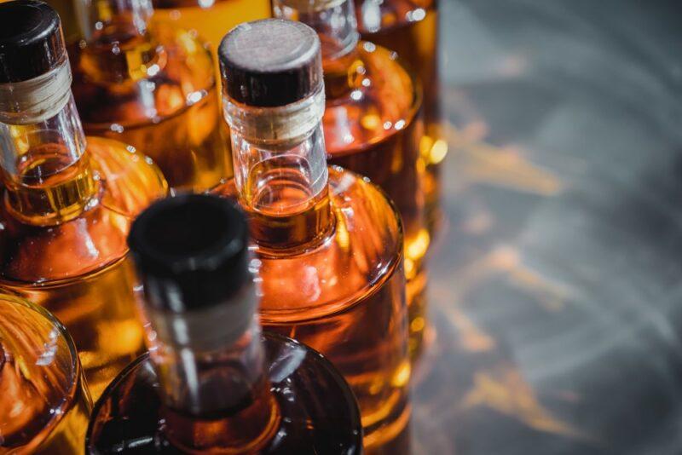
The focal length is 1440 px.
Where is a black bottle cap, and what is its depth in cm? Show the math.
Pixel: (190, 252)
Endpoints: (137, 271), (248, 231)
Apparent span = √((248 - 137)² + (271 - 231)²) = 118 px
Real span ≈ 3.4 cm
Distance from the camera = focal length · real span / apparent span = 1440 · 3.4 / 118 = 41.5 cm
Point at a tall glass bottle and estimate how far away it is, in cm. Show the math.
Pixel: (314, 221)
Endpoints: (246, 26), (390, 435)
Apparent span = √((390 - 246)² + (435 - 26)²) = 434 px
Real span ≈ 16.4 cm
Distance from the camera = focal length · real span / apparent span = 1440 · 16.4 / 434 = 54.4 cm
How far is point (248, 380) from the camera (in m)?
0.469
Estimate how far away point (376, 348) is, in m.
0.583
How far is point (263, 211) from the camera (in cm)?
54.4
